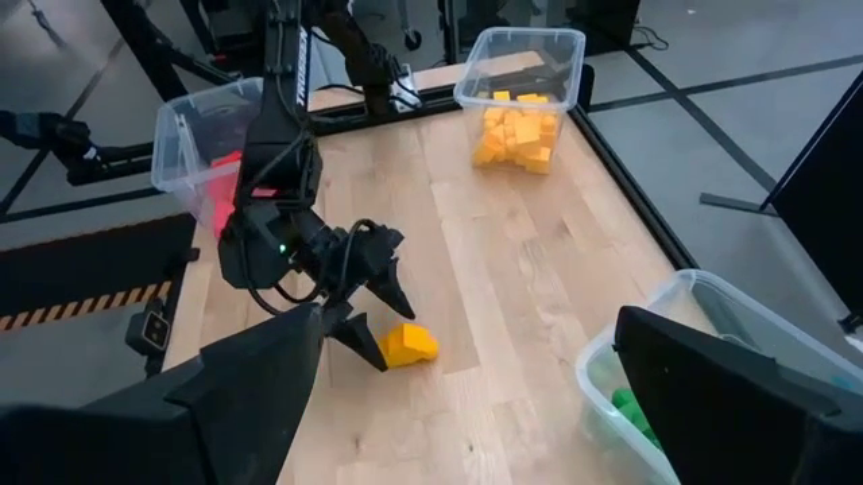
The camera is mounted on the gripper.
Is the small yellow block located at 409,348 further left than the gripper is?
yes
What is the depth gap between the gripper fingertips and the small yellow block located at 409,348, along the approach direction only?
around 34.8 centimeters
